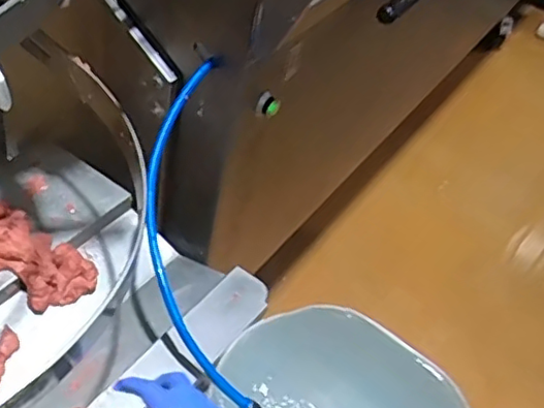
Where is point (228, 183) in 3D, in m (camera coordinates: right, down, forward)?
(-0.075, -0.035, 1.081)

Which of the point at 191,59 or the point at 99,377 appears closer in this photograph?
the point at 99,377

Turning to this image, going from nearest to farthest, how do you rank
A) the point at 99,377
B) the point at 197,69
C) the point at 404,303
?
1. the point at 99,377
2. the point at 197,69
3. the point at 404,303

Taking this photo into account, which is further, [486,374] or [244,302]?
[486,374]

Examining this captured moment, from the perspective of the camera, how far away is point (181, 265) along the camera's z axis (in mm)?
936

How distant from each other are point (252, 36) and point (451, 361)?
135.0 cm

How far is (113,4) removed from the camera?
2.968ft

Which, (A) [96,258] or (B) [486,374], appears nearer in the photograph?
(A) [96,258]

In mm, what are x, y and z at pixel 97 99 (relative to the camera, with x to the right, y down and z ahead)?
(-221, -133, 788)

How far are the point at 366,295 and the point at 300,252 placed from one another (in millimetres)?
225

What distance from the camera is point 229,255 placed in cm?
118.3

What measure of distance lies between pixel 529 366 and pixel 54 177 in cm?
146.6

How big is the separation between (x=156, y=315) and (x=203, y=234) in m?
0.312

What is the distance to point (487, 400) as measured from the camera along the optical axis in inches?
75.06

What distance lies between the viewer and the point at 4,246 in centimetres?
80.4

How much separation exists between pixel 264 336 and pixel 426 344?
1136mm

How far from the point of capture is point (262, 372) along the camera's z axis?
2.863ft

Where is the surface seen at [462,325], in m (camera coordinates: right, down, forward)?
(0.520, 0.339, 1.871)

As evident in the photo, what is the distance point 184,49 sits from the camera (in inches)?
35.57

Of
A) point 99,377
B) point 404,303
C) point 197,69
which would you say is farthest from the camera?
point 404,303

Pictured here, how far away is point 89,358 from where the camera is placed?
798mm

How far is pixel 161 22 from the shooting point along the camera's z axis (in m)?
0.899

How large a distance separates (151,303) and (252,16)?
0.410m
